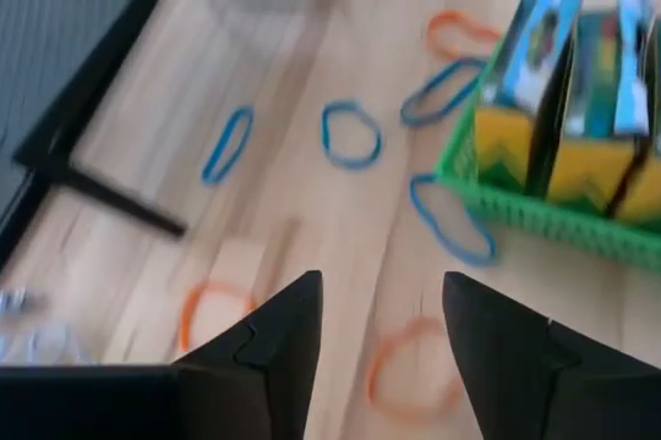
Q: Work out how far left or right the green basket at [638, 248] is from the claw. (in cm)
A: 13.0 cm to the right
Q: Quick check: fingertips to the green basket, along the approach axis, how far? (in cm)
A: approx. 8.0 cm
